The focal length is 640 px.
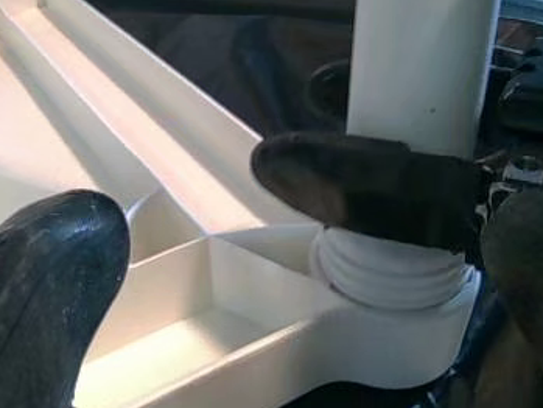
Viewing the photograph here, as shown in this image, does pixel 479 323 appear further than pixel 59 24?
No

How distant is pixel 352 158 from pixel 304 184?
18mm

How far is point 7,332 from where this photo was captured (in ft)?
0.213

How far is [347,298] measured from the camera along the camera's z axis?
20.0 cm

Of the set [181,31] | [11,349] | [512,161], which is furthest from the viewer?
[181,31]

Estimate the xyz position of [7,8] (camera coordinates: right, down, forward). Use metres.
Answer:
(-0.191, -0.141, 0.449)

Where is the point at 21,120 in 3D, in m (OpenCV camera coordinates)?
(-0.127, -0.043, 0.320)

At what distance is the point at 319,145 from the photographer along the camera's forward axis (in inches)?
6.89

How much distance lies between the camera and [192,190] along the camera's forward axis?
28.0 centimetres

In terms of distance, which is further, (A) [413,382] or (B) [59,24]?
(B) [59,24]

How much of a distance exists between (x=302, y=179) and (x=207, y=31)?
0.260 m

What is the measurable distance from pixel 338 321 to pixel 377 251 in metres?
0.026

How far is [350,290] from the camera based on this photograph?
19.8 centimetres

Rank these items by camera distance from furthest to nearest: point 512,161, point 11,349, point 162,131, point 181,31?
1. point 181,31
2. point 162,131
3. point 512,161
4. point 11,349

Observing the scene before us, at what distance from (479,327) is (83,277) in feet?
0.568

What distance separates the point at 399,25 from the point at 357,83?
2.2cm

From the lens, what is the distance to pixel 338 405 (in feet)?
0.654

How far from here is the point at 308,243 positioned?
0.217 meters

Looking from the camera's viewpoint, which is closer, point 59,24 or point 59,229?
point 59,229

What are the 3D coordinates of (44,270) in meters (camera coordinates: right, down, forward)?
(-0.026, 0.008, 0.073)

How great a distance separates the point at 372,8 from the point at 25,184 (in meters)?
0.158

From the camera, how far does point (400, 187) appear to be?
0.549 ft

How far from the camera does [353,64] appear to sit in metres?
0.176
